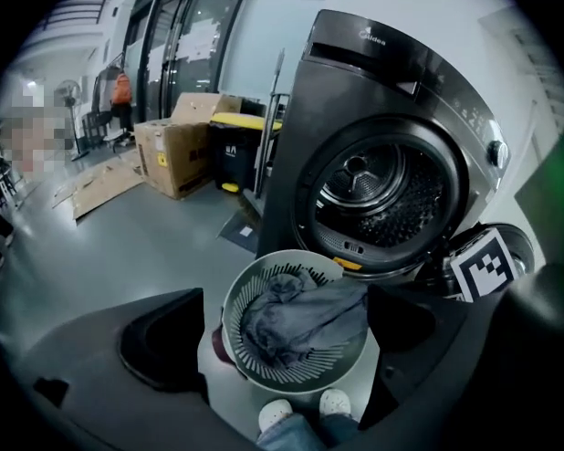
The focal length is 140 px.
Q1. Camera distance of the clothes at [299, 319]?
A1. ~35.3 cm

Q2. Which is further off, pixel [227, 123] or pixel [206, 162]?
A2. Pixel [206, 162]

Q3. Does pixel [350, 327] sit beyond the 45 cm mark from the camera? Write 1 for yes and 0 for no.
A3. 0

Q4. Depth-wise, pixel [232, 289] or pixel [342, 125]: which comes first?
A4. Pixel [342, 125]

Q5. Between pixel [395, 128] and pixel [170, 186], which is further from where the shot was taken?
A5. Pixel [170, 186]

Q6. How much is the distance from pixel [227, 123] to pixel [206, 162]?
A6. ~40.2 cm

